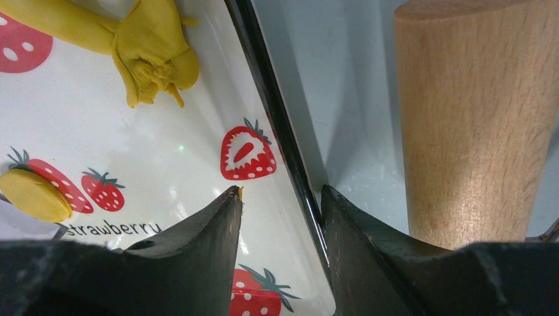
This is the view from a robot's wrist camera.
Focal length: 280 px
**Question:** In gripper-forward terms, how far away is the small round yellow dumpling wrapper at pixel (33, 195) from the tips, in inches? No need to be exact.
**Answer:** The small round yellow dumpling wrapper at pixel (33, 195) is 1 in ahead.

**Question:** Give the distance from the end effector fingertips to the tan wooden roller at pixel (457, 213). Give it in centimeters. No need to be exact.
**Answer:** Around 8 cm to the tan wooden roller at pixel (457, 213).

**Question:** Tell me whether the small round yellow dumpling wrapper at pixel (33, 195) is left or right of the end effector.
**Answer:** Left, that's it.

